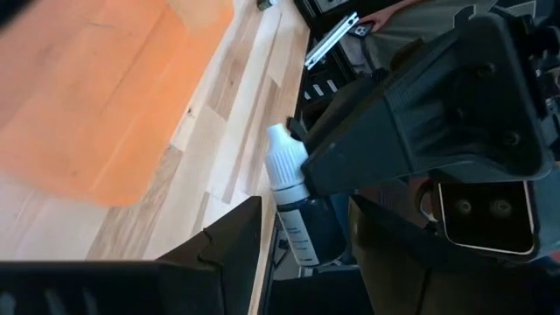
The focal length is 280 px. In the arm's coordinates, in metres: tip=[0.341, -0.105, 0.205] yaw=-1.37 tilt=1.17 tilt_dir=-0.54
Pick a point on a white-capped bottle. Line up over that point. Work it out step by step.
White-capped bottle: at (289, 194)
Going straight down, the gripper lands at: (64, 243)
Gap right in the image ≈ -0.025 m (measured parallel to the ground, though from here the point appears right of the landing spot)
Gap up in the image ≈ -0.002 m
Image right, in the arm's axes = (cos(yaw), sin(yaw)) = (cos(-1.37), sin(-1.37)) = (0.199, -0.980)
Image up, in the arm's axes = (-sin(yaw), cos(yaw)) = (0.980, 0.199)
Move = gap right × image right + gap up × image up = -0.025 × (0.199, -0.980) + (-0.002) × (0.980, 0.199) = (-0.007, 0.024) m
New position = tip + move = (0.341, -0.105) + (-0.007, 0.024) = (0.334, -0.081) m
Distance to move = √((-0.007)² + 0.024²) = 0.025 m
Lined up before moving (within 0.02 m)? 0.025 ≥ 0.02, so no
